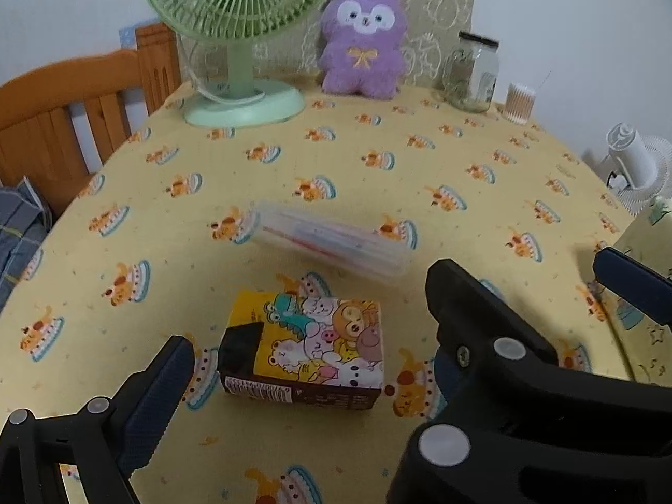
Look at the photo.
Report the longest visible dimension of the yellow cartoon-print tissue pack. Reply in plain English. It's about 7.3 cm long.
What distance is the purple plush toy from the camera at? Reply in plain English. Somewhere near 39.8 cm.
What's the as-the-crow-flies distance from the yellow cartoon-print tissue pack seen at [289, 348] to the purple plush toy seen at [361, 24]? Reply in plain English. I get 48.1 cm.
